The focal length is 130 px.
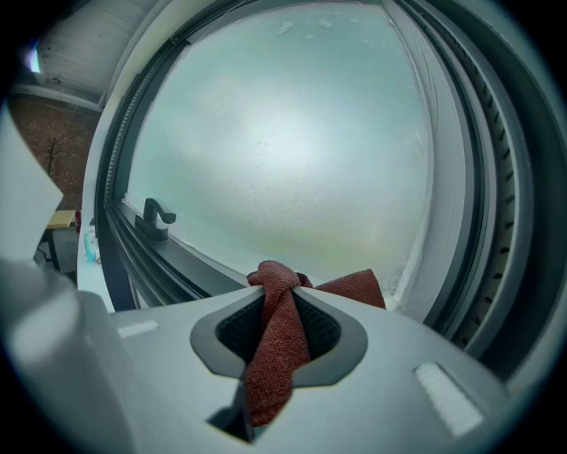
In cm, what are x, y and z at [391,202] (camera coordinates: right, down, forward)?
(10.1, -1.8, 10.5)

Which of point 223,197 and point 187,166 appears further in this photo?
point 187,166

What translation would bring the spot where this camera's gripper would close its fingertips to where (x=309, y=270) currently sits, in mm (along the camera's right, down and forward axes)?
(34, -4, 25)

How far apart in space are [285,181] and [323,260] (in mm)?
89

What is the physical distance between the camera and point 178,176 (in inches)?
7.50

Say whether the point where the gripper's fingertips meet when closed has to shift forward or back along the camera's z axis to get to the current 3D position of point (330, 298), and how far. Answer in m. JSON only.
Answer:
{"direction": "back", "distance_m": 0.028}

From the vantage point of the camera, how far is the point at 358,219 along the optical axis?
0.380ft

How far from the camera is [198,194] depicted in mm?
174

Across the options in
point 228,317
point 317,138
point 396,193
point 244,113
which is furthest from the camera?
point 244,113

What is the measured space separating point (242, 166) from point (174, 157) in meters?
0.174

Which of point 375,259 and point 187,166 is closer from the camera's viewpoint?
point 375,259

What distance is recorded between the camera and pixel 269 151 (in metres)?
0.139

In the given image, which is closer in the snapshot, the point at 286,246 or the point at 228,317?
the point at 228,317

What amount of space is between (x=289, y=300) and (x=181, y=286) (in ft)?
0.358

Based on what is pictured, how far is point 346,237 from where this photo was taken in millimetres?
119

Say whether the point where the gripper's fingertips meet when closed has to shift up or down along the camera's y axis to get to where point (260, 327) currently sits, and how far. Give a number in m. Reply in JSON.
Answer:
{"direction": "down", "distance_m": 0.027}

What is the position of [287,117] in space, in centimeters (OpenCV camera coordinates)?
(0.5, -12.1, 13.1)

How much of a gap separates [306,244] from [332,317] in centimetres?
7.7

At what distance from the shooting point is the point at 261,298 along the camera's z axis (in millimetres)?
88

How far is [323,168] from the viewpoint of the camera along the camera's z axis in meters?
0.123

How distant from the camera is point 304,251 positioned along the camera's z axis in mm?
132

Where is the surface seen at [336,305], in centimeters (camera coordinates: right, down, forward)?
(3.1, 5.0, 6.9)

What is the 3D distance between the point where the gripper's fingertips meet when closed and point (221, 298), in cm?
4.6

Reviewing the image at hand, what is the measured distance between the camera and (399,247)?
10.3cm

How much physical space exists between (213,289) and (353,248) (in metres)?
0.143

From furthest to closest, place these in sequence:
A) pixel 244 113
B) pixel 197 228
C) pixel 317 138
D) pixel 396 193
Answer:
pixel 197 228
pixel 244 113
pixel 317 138
pixel 396 193
